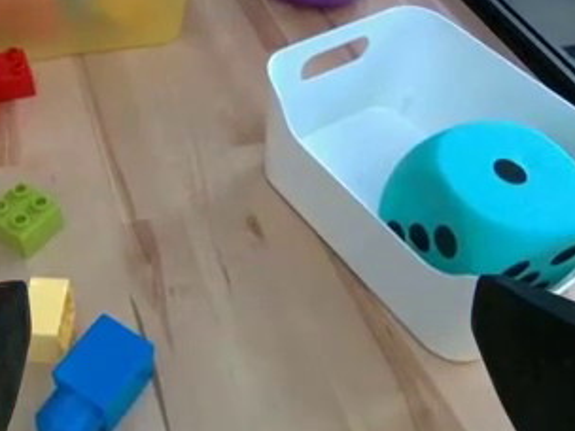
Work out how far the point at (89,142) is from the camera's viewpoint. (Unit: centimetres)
40.1 cm
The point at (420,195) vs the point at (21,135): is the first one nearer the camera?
Yep
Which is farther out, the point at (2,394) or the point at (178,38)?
The point at (178,38)
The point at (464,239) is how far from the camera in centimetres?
30.4 cm
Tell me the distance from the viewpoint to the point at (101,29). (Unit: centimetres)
44.3 cm
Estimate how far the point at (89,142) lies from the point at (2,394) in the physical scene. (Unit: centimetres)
33.3 cm
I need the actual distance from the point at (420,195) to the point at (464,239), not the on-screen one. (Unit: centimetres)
3.4 cm
